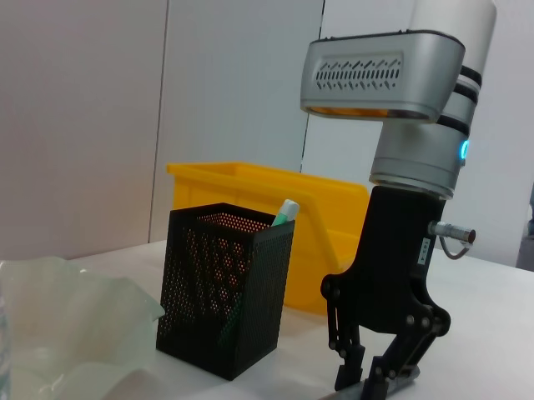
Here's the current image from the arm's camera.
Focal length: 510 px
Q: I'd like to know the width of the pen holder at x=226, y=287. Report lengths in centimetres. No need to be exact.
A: 10 centimetres
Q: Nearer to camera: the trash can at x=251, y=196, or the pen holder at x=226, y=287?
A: the pen holder
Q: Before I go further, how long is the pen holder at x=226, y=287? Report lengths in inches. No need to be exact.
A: 5 inches
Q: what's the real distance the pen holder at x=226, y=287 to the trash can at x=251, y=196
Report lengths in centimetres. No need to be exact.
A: 17 centimetres
